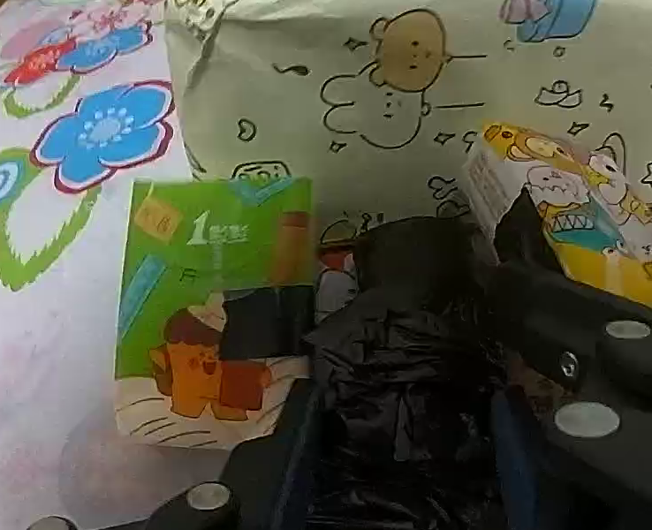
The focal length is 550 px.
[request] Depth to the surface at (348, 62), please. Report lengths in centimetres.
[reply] It's roughly 13.3cm from the lens.
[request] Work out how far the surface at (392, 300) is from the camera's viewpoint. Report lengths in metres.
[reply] That's 0.134m.
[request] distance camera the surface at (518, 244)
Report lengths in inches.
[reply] The camera is 4.7in from the surface at (518, 244).
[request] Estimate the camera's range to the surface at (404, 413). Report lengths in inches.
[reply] 4.4in from the camera.
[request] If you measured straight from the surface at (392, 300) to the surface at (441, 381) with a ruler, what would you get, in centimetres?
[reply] I'd say 2.6cm.
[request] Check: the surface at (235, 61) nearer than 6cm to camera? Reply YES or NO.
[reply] NO
